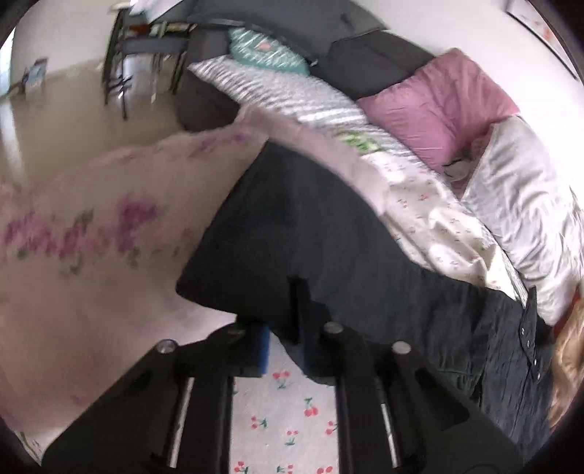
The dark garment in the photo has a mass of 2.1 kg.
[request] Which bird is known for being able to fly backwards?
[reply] The hummingbird
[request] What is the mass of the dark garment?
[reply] The dark garment has a mass of 2.1 kg.
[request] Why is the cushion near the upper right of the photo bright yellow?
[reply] The cushion near the upper right is pink, not bright yellow.
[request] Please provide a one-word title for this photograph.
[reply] Garment
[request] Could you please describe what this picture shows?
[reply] A dark garment is held up by a black gripper above floral-patterned fabric, with cushions and a blurred room in the background.
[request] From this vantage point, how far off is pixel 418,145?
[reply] 65.0 centimeters.
